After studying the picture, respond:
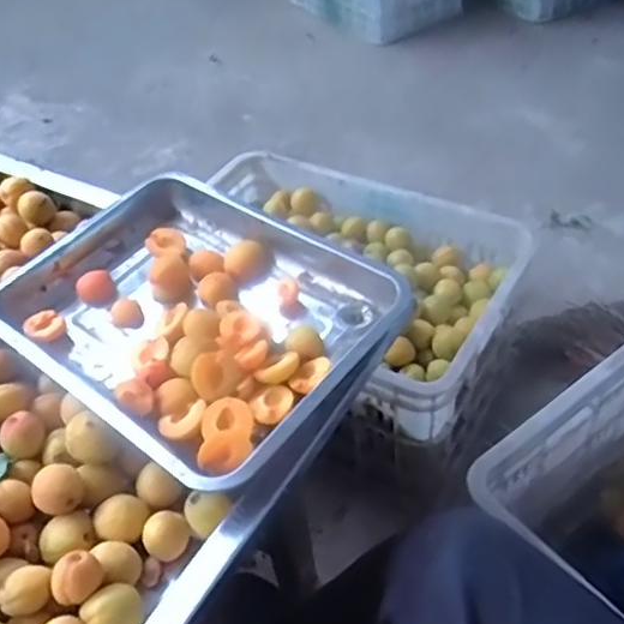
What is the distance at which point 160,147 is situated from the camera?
5.743 ft

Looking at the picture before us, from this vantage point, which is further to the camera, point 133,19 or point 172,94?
point 133,19

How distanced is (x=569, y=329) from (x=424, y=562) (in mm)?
744

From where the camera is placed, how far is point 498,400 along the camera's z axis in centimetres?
111.0

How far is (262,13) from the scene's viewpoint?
2146mm

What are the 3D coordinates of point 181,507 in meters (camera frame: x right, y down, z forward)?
(-0.104, 0.156, 0.555)

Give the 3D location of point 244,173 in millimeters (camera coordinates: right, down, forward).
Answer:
(-117, -239, 1202)

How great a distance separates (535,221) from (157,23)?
148.6 centimetres

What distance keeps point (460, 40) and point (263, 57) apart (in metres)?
0.55

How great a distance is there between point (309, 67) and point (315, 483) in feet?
4.31

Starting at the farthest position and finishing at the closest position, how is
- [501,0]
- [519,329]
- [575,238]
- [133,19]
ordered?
1. [133,19]
2. [501,0]
3. [575,238]
4. [519,329]

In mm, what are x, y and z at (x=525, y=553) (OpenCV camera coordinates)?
(162, 184, 530)

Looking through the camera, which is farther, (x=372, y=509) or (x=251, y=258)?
(x=372, y=509)

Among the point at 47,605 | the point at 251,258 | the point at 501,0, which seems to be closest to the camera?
the point at 47,605

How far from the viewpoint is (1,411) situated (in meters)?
0.61

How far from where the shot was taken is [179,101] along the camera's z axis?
1.82m

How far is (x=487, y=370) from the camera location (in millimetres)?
1070

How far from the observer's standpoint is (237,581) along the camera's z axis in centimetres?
83.0

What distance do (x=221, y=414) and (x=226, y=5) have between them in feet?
6.58

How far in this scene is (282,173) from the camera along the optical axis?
1.17 metres

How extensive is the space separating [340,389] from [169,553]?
19.1 centimetres

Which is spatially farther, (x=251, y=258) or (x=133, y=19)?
(x=133, y=19)

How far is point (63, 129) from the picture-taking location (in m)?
1.86
